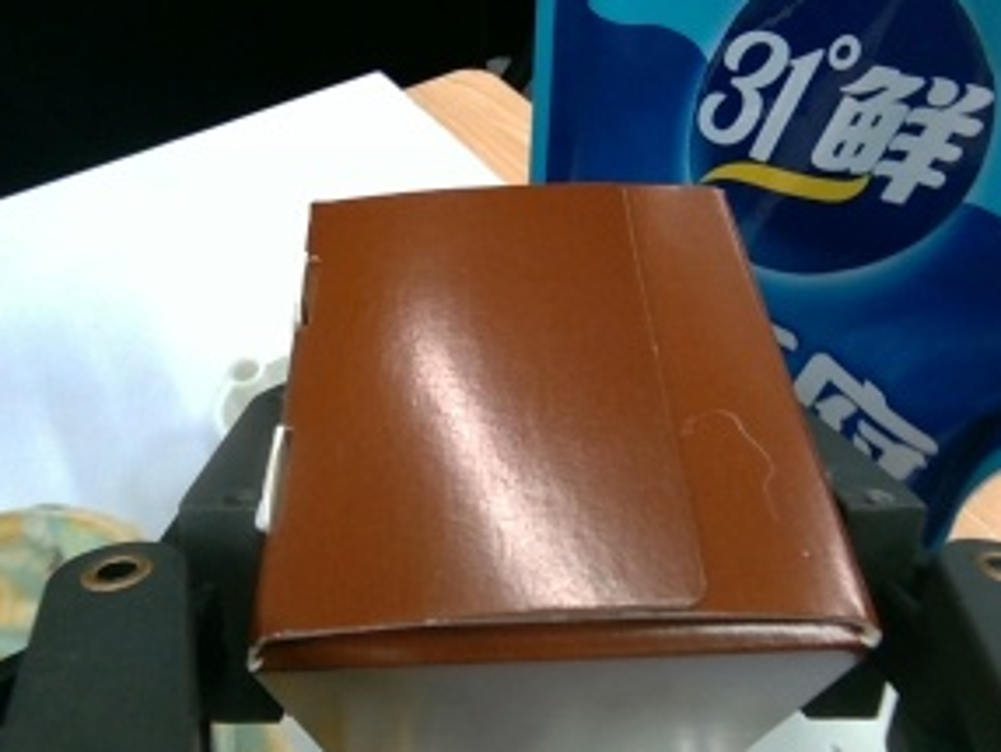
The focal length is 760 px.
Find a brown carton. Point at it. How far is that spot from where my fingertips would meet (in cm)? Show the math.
Where the fingertips would meet: at (534, 456), depth ≈ 11.2 cm
Brown carton: at (540, 428), depth ≈ 7.7 cm
Forward = object depth - fingertip depth = 7.7 - 11.2 = -3.5 cm
Right of the fingertips ≈ -0.2 cm
Down from the fingertips ≈ -0.5 cm
Distance = √(forward² + right² + down²) = √((-3.5)² + (-0.2)² + (-0.5)²) = 3.5 cm
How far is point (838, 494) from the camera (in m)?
0.078
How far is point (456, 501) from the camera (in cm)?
7.2
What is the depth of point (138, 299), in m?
0.428
